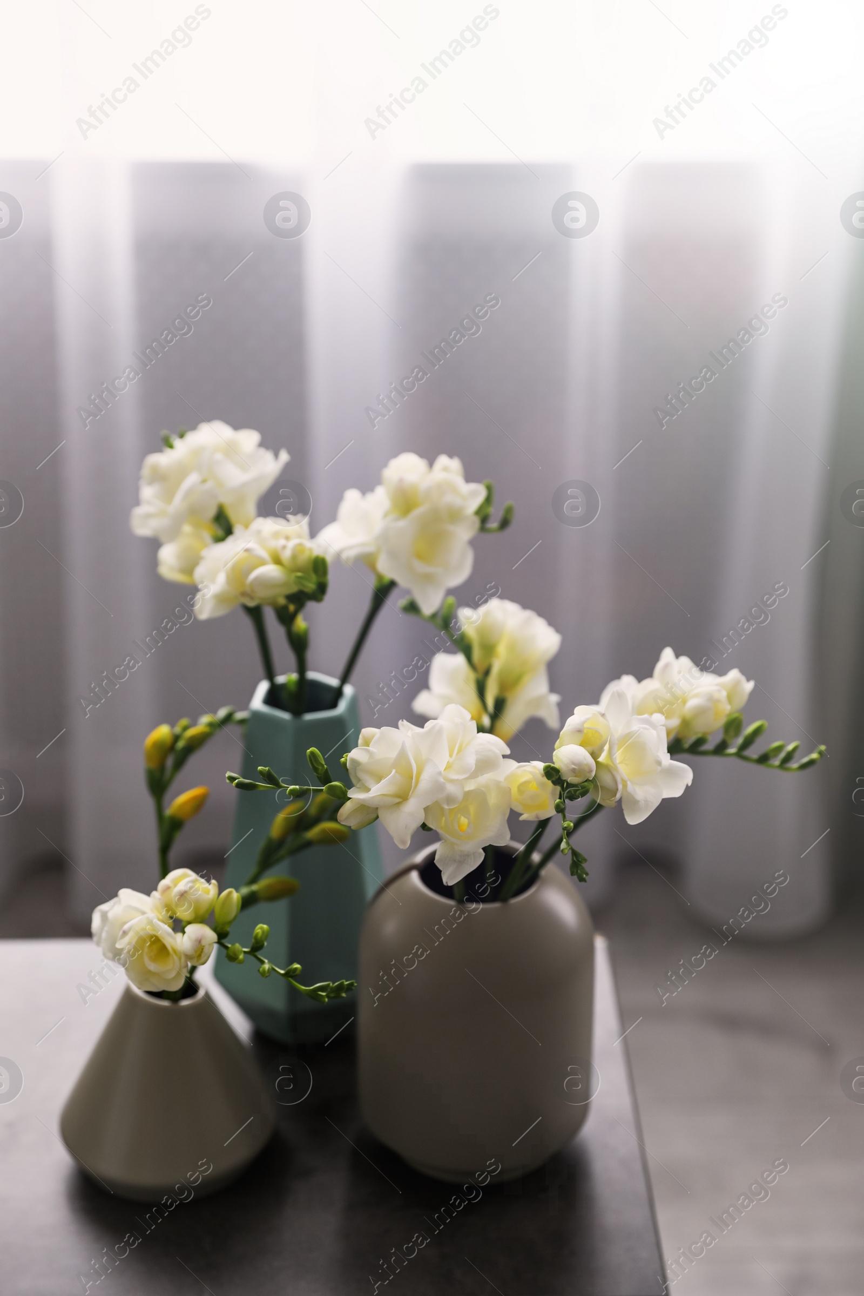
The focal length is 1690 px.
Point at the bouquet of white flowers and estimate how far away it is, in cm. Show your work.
Location: (538, 791)
Edges: (237, 785), (823, 749)
Span in the image = √((823 − 237)² + (785 − 749)²) = 587 px
True span ≈ 23.8 cm
Distance from the camera = focal length × true span ÷ span in the image = 1690 × 23.8 ÷ 587 = 68.5 cm
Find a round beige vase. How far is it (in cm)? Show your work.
Location: (474, 1023)
Edges: (474, 1173), (505, 849)
Span in the image = √((505 − 474)² + (1173 − 849)²) = 325 px
True span ≈ 14.4 cm
Distance from the camera = focal length × true span ÷ span in the image = 1690 × 14.4 ÷ 325 = 74.9 cm
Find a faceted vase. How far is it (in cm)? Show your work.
Location: (315, 869)
Edges: (297, 1042), (310, 672)
Span in the image = √((310 − 297)² + (1042 − 672)²) = 370 px
True span ≈ 18.3 cm
Distance from the camera = focal length × true span ÷ span in the image = 1690 × 18.3 ÷ 370 = 83.6 cm
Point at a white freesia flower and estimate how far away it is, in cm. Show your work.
Location: (417, 771)
Edges: (338, 813), (491, 734)
Span in the image = √((491 − 338)² + (813 − 734)²) = 172 px
True span ≈ 6.9 cm
Distance from the camera = focal length × true span ÷ span in the image = 1690 × 6.9 ÷ 172 = 67.8 cm
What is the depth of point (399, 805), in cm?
67.0
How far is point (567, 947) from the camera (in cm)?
74.6
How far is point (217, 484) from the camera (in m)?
0.80
